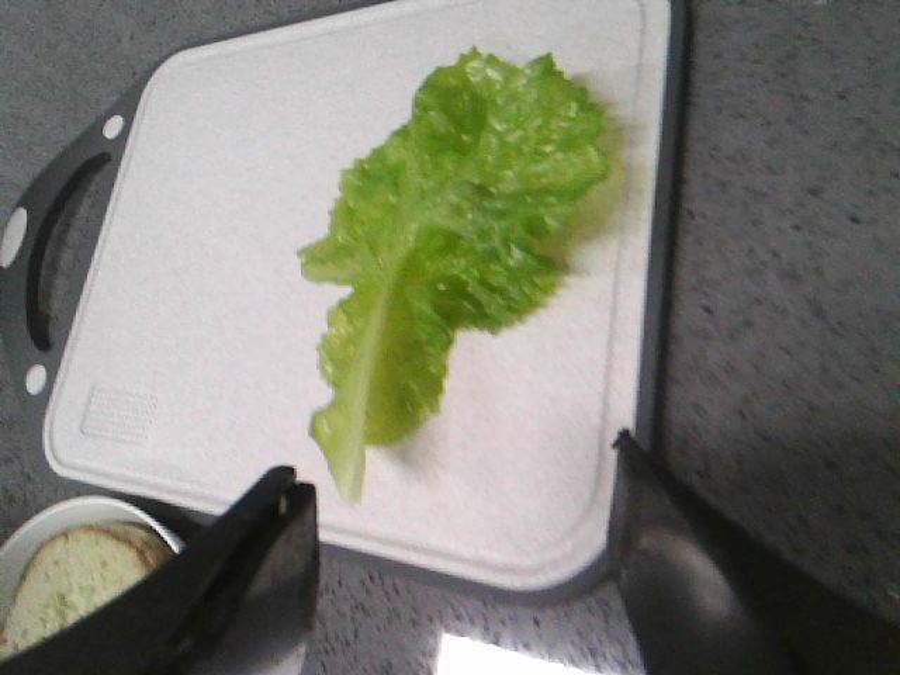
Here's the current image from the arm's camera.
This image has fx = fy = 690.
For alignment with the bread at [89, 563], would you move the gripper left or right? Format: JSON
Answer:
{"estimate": "left"}
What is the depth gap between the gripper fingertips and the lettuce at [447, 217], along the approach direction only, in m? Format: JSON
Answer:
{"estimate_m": 0.140}
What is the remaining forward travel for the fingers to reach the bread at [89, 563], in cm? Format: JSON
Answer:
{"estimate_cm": 12.7}
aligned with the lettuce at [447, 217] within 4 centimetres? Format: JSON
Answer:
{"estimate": true}
